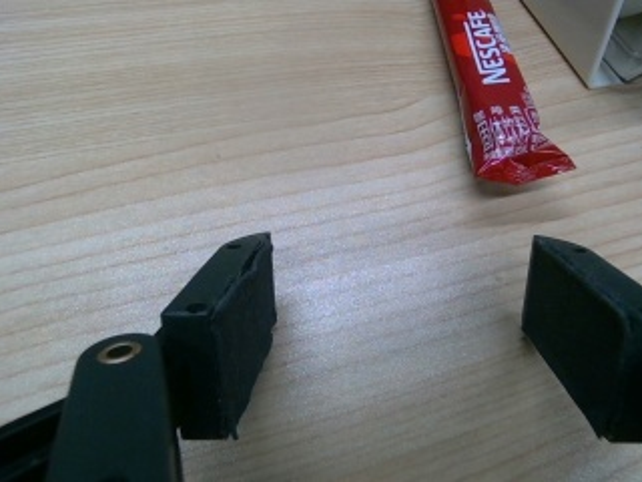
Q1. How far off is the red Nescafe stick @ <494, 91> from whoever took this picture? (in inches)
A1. Roughly 5.1 in from the viewpoint.

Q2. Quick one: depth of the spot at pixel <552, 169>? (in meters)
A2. Looks like 0.115 m.

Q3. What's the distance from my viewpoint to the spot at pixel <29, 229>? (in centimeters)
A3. The spot at pixel <29, 229> sits about 12.2 cm away.

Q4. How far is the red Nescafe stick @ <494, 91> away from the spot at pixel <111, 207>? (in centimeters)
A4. Estimated: 11.7 cm.

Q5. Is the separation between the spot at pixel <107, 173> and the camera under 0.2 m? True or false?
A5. true

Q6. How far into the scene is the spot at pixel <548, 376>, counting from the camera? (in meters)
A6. About 0.098 m.

